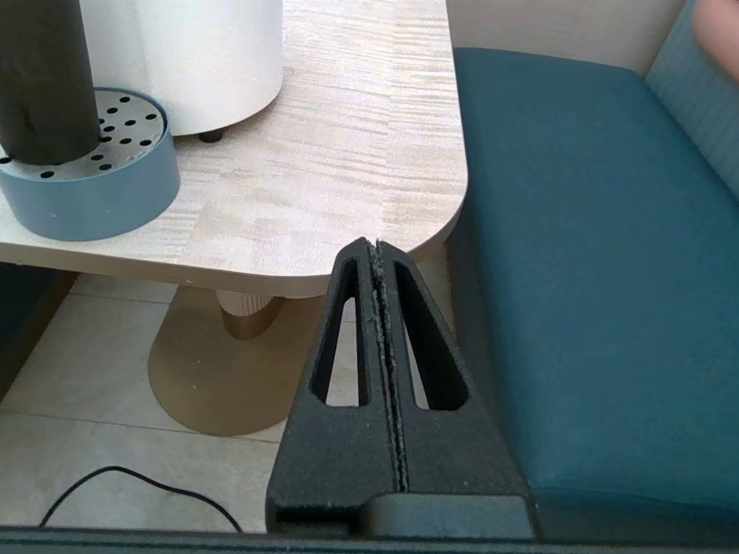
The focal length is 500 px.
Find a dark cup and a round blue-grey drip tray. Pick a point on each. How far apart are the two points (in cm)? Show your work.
Dark cup: pixel (20, 77), depth ≈ 27.2 cm
Round blue-grey drip tray: pixel (85, 193), depth ≈ 31.1 cm
Difference in the image plane ≈ 6.1 cm
Depth difference = 31.1 - 27.2 = 3.9 cm
Straight-line distance = sqrt(difference in the image plane^2 + depth difference^2) = sqrt(6.1^2 + 3.9^2) = 7.2 cm
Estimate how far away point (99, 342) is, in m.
1.149
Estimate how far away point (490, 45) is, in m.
1.330
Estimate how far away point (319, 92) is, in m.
0.492
